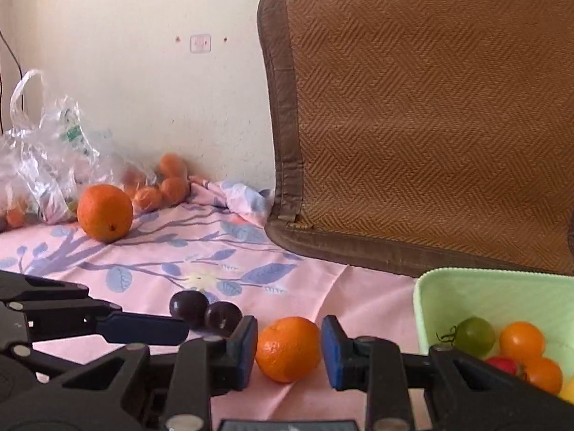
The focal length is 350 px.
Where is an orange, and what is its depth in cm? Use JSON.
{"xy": [289, 351], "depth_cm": 18.7}
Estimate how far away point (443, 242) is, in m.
0.340
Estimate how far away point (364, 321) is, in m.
0.249
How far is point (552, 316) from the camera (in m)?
0.201
